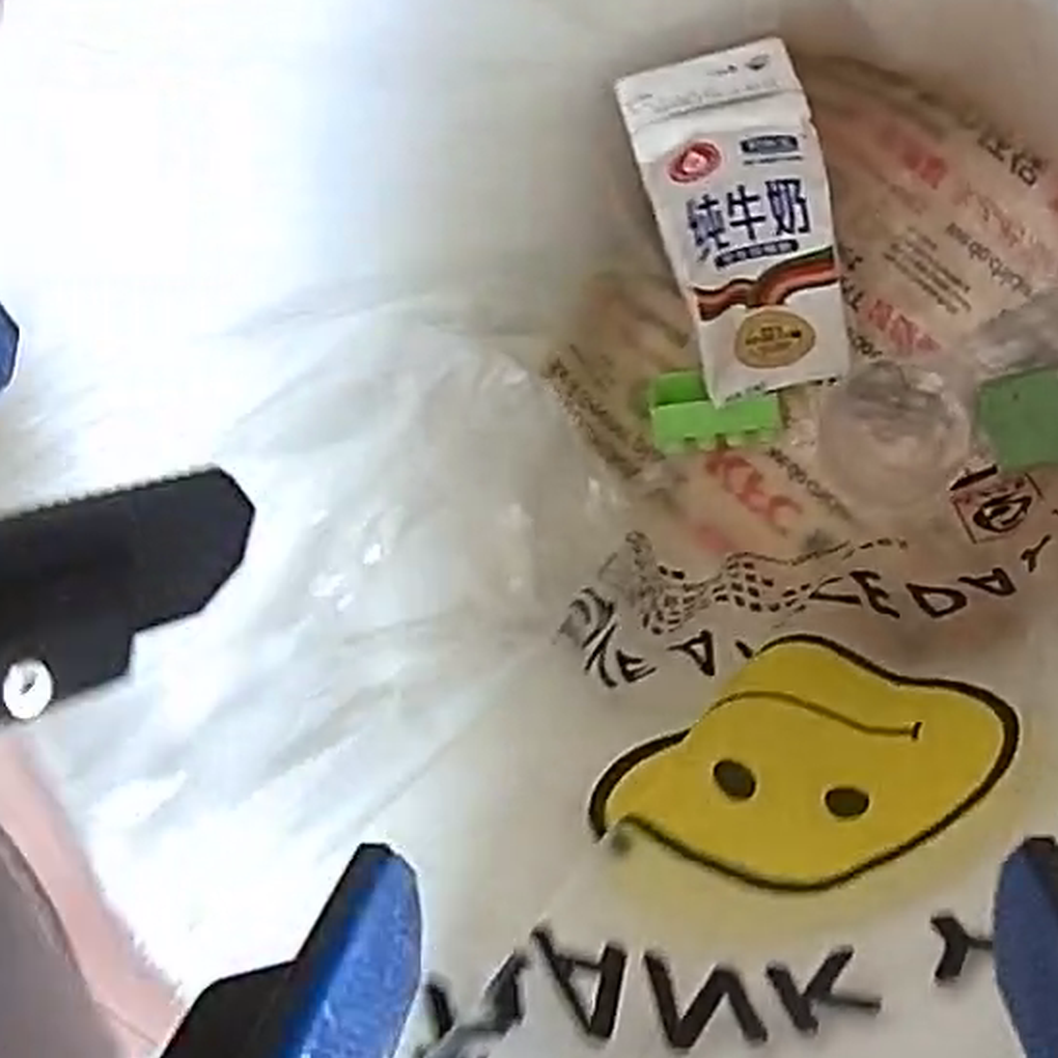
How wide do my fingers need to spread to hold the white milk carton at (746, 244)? 4.9cm
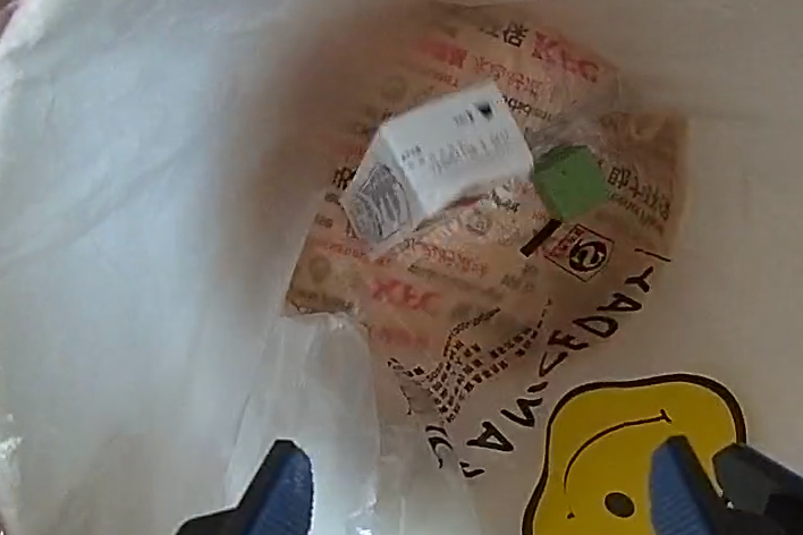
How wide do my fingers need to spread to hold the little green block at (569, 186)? 3.7cm
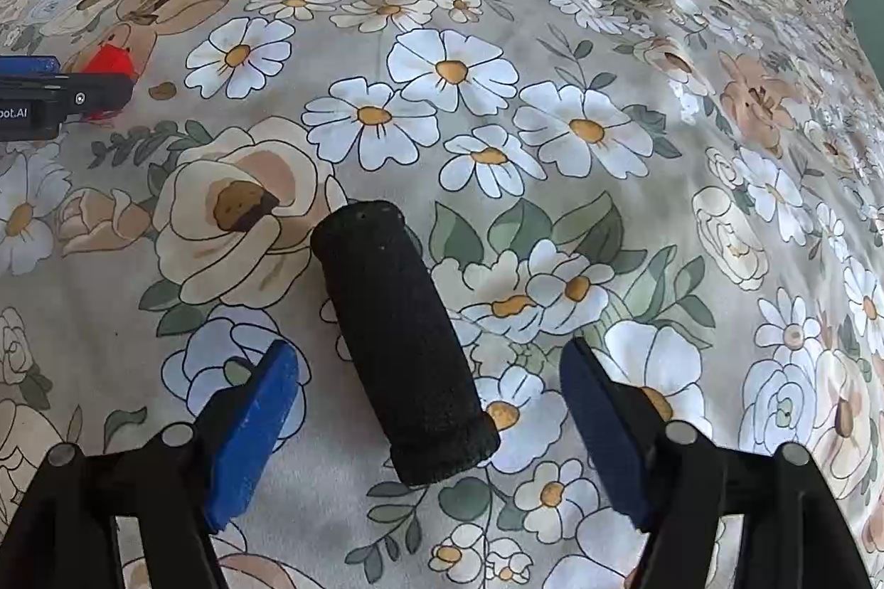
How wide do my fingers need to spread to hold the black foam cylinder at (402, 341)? 3.1cm
